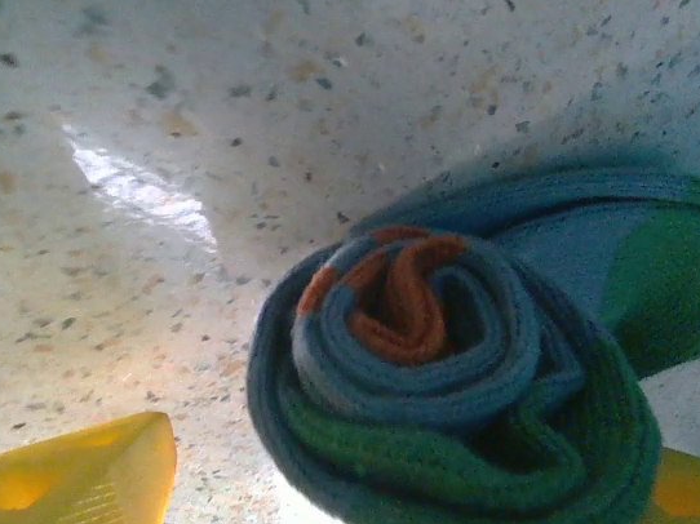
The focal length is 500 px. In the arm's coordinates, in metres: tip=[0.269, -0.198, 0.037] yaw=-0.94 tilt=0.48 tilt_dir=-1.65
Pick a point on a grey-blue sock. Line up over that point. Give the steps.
Grey-blue sock: at (443, 402)
Going straight down, the gripper lands at: (301, 330)
Error right in the picture ≈ 0.009 m
Error up in the picture ≈ 0.028 m (measured parallel to the ground, though from here the point appears below the landing spot)
Picture right, in the arm's axes = (cos(yaw), sin(yaw)) = (cos(-0.94), sin(-0.94)) = (0.590, -0.808)
Picture up, in the arm's axes = (-sin(yaw), cos(yaw)) = (0.808, 0.590)
Move = error right × picture right + error up × picture up = 0.009 × (0.590, -0.808) + 0.028 × (0.808, 0.590) = (0.028, 0.009) m
Target = tip + move = (0.269, -0.198) + (0.028, 0.009) = (0.297, -0.189) m
Length of the move = √(0.028² + 0.009²) = 0.029 m
Lined up to begin with (within 0.02 m)? 0.029 ≥ 0.02, so no
